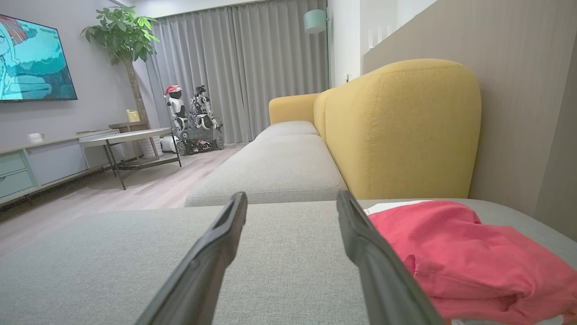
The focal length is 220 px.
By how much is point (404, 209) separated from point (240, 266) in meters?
0.233

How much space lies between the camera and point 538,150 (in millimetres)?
429

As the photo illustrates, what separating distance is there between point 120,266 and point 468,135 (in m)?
0.790

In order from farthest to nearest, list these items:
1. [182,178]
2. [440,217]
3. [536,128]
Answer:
[182,178]
[536,128]
[440,217]

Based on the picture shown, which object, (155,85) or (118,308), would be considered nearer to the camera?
(118,308)

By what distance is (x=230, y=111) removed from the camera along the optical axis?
3.789 meters

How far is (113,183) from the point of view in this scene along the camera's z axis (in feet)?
7.262

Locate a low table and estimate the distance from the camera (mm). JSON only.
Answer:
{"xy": [126, 137], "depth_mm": 1936}

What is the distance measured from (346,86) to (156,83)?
3908mm

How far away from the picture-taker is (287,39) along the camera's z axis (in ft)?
11.181

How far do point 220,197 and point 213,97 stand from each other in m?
3.502

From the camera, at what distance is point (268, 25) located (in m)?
3.366

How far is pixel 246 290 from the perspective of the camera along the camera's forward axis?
27.2 cm

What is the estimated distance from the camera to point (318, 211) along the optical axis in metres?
0.456

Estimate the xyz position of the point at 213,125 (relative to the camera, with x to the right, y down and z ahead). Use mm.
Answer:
(-1162, -856, 3444)

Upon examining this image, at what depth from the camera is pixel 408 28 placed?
94.6 centimetres

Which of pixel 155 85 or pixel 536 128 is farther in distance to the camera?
pixel 155 85

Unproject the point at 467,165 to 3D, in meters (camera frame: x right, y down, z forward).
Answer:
(0.475, -0.040, 0.581)
